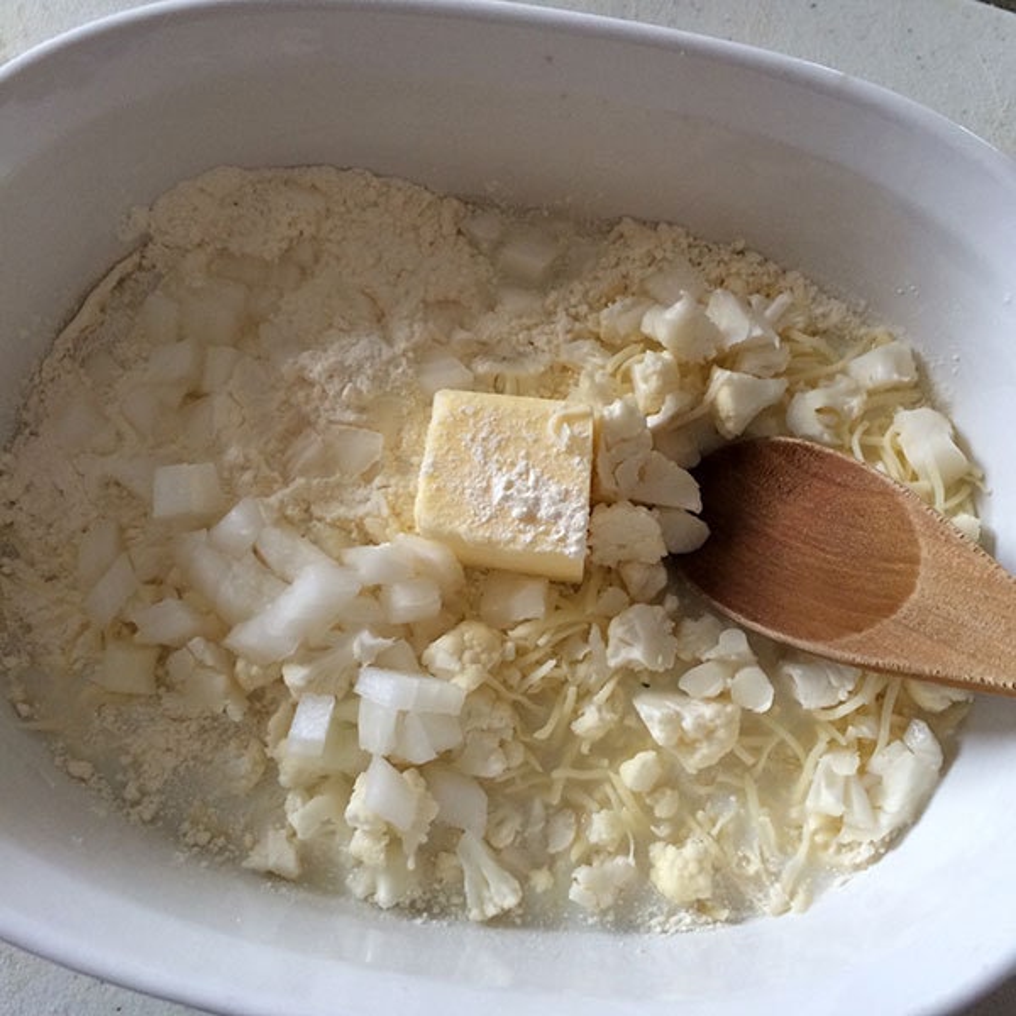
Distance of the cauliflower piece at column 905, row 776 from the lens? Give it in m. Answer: 0.412 m
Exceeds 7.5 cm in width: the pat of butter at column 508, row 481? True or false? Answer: false
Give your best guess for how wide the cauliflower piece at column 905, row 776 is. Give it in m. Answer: 0.016 m
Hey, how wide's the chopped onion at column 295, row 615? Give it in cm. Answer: 1.3 cm
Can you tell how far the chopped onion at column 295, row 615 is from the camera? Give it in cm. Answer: 41.1 cm
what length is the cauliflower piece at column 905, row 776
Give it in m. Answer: 0.027 m
